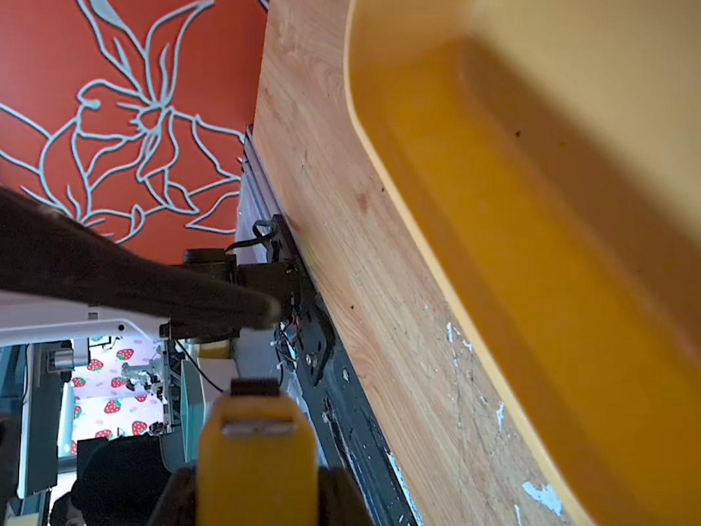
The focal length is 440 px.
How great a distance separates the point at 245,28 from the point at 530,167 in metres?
0.522

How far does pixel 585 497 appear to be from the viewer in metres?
0.124

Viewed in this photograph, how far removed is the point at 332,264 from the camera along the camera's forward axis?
16.18 inches

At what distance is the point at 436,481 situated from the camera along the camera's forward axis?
0.285 meters

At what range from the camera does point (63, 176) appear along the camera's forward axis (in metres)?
0.606

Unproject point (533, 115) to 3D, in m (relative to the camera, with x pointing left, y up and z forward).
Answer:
(-0.077, 0.060, 0.207)

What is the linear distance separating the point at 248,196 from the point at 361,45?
0.489 meters

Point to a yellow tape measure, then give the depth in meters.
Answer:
[256, 514], 0.074 meters

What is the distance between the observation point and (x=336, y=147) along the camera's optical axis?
389 mm

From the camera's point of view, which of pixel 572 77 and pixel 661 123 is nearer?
pixel 661 123

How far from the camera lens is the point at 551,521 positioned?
0.215 m

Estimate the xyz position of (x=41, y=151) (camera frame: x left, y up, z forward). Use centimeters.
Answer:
(45.4, 15.3, 57.3)

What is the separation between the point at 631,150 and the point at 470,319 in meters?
0.083

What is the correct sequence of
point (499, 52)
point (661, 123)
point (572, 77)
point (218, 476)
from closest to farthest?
1. point (218, 476)
2. point (661, 123)
3. point (572, 77)
4. point (499, 52)

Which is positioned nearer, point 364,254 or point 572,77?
point 572,77

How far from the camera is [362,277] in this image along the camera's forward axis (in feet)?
1.172

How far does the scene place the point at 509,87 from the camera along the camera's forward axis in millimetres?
217

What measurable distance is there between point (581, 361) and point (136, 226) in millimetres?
716
